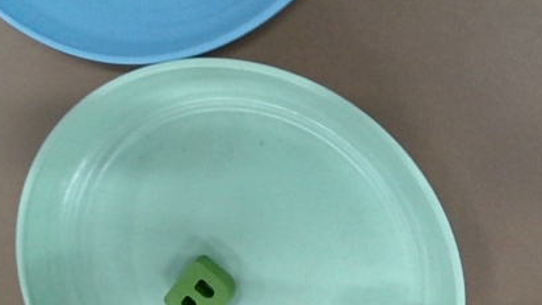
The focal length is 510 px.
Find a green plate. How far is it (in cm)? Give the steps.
Location: (239, 163)
Endpoints: (17, 237), (456, 250)
Apparent size = sqrt((456 - 17)^2 + (250 - 237)^2) = 439 px
True size: about 18.7 cm
Depth = focal length * true size / apparent size = 510 * 18.7 / 439 = 21.7 cm
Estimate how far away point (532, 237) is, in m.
0.205
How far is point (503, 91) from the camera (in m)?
0.193
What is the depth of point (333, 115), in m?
0.190
